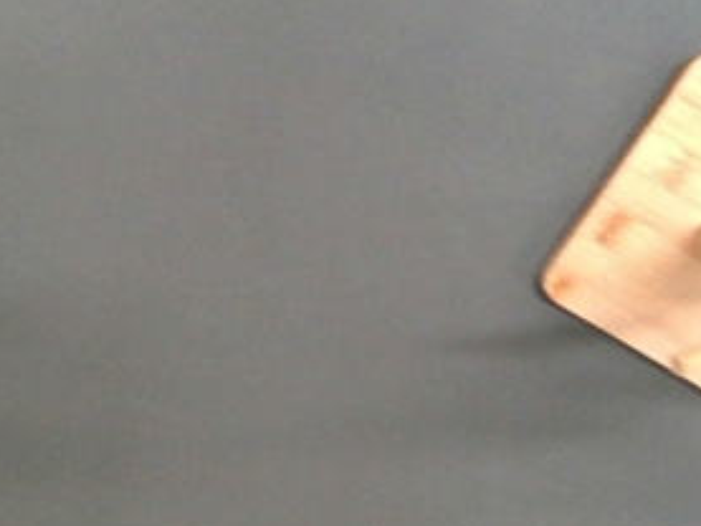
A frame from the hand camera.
Camera-to-surface at (36, 302) range?
[1] 571 mm
[2] 352 mm
Answer: [1]
Find the depth of the surface at (266, 436).
[1] 603 mm
[2] 289 mm
Answer: [1]
How far does the surface at (266, 436) sit from the surface at (492, 264)?
[1] 1223 mm
[2] 172 mm
[3] 636 mm
[4] 331 mm
Answer: [2]
Where along the depth axis is the surface at (492, 264), counting from the camera?
[1] 318 mm
[2] 1093 mm
[3] 589 mm
[4] 172 mm
Answer: [3]
